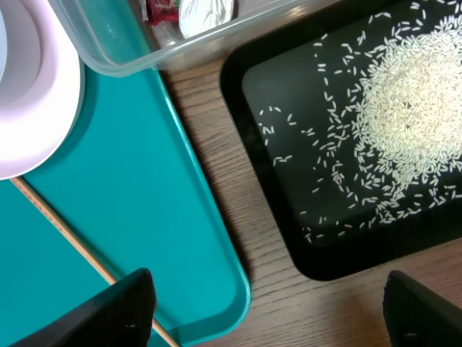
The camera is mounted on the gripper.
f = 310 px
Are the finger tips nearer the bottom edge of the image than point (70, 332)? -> no
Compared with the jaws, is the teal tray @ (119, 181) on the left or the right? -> left
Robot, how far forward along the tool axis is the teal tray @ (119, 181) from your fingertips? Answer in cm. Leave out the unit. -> 17.4
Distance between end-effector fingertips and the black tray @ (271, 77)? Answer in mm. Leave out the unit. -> 190
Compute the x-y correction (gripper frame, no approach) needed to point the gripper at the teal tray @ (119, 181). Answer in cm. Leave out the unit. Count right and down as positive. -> (-13.2, 5.1)
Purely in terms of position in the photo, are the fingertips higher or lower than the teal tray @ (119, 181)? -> lower
